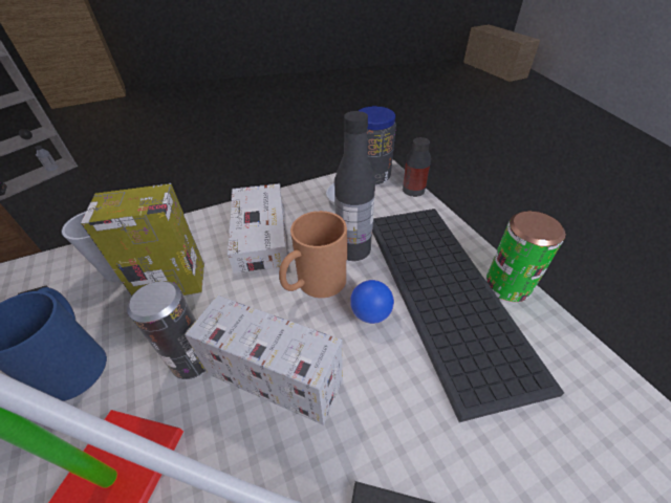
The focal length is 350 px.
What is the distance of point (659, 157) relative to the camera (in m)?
2.016

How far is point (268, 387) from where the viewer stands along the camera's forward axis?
38.0cm

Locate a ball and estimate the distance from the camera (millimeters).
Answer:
(372, 301), 450 millimeters

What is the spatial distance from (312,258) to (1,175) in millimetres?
2520

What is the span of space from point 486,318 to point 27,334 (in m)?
0.578

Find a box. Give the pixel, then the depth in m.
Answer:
(145,238), 0.445 m

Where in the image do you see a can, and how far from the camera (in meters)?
[167, 326], 0.357 meters

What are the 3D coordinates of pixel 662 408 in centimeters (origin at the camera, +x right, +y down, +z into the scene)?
(37.5, 18.0, 40.0)

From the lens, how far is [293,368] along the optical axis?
1.124 ft

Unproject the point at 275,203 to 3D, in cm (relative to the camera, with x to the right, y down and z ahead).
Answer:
(-10.7, -8.5, 61.9)

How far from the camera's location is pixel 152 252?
18.20 inches

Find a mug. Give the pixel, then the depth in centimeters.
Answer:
(318,261), 46.7 centimeters

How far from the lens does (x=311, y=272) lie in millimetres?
485

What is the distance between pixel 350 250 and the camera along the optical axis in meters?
0.560

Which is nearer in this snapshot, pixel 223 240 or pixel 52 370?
pixel 52 370

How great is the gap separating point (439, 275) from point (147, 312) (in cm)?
39.4

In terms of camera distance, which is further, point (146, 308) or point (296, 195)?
point (296, 195)

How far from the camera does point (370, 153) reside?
26.57 inches

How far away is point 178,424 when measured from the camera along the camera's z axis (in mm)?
398

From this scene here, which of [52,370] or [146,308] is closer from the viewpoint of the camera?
[146,308]

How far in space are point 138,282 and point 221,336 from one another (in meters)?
0.207
